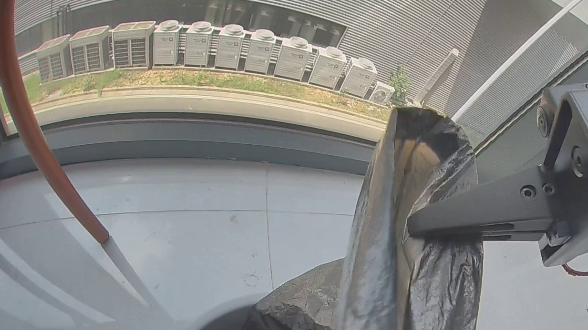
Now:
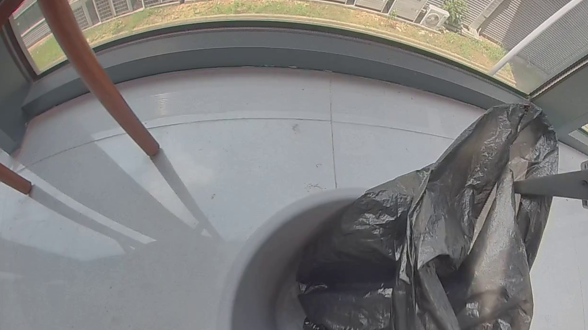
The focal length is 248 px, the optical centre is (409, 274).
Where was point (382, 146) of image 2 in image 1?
[315, 231]
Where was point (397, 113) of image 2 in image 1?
[329, 198]
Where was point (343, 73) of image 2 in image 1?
[279, 163]
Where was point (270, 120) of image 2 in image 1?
[210, 212]
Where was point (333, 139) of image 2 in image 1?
[268, 228]
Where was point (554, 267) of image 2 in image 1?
[500, 323]
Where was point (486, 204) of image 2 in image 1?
moved
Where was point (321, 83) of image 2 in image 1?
[258, 173]
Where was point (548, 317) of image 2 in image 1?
out of view
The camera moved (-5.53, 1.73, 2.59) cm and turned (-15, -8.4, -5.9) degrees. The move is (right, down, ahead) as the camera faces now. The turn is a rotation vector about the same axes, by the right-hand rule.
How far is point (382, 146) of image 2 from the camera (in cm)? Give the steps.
In image 1: (315, 231)
Lens distortion: too large to triangulate
Estimated depth ~ 45.6 cm
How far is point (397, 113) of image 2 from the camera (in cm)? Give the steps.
In image 1: (329, 198)
Lens distortion: too large to triangulate
Estimated depth ~ 47.6 cm
